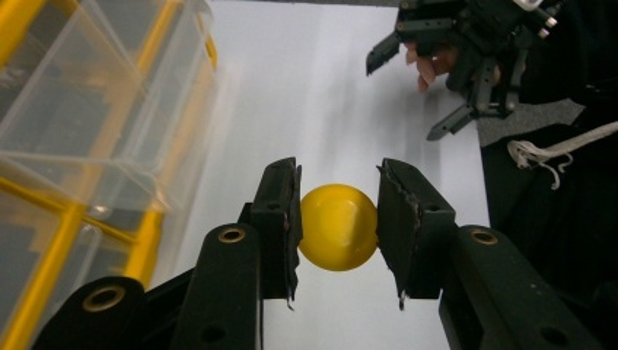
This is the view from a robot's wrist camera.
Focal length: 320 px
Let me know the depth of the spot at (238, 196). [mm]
345
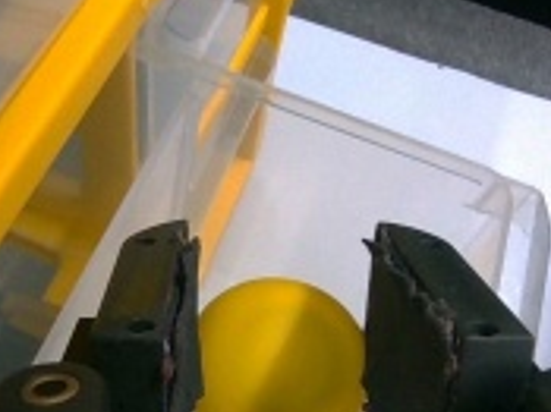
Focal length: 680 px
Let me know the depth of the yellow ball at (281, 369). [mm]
96
